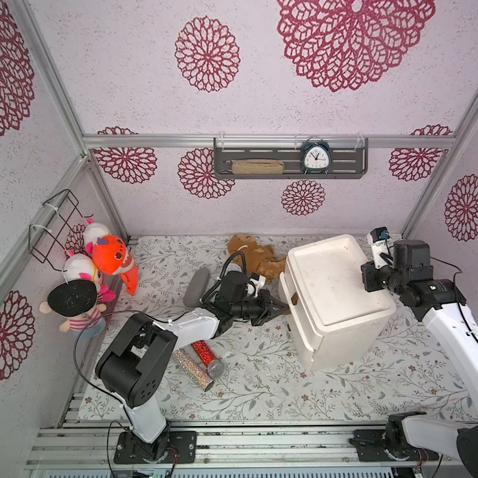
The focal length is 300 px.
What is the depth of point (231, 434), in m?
0.785
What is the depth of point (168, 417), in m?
0.808
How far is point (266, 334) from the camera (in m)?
0.962
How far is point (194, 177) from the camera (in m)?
1.071
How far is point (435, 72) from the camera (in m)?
0.817
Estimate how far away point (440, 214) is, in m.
1.068
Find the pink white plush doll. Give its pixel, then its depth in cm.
(84, 266), 87.0 cm
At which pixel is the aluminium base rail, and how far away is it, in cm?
(62, 448), 76.8 cm
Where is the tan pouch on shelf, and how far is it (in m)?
(238, 167), 0.904 m
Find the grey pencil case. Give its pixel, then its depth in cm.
(196, 289), 104.2 cm
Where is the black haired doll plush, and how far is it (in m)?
(77, 299), 0.783 m
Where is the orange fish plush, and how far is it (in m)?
(111, 253), 0.909 m
